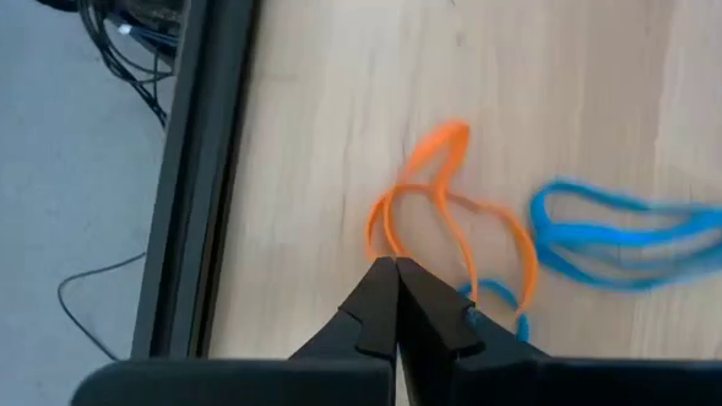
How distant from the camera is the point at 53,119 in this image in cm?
97.7

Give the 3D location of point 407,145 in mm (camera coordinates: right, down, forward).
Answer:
(17, -21, 148)

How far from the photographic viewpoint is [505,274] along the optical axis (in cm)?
14.5

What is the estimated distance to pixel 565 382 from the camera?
3.4cm

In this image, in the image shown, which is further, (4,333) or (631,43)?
(4,333)

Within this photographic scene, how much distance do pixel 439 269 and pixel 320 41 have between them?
3.78 inches

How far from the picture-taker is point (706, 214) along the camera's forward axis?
0.144m

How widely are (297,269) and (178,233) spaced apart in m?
0.043

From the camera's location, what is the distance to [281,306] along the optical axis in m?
0.146

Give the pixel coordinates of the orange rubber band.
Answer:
(449, 221)

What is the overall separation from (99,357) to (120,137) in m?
0.535

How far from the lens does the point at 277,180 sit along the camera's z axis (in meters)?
0.148

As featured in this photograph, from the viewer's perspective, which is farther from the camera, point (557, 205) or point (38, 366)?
point (38, 366)

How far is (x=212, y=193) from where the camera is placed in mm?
133

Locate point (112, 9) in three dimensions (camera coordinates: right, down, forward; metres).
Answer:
(-0.398, -0.310, 0.636)

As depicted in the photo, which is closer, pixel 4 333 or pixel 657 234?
pixel 657 234

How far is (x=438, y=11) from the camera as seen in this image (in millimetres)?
150

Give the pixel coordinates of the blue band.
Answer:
(614, 233)

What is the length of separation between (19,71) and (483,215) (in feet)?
4.187
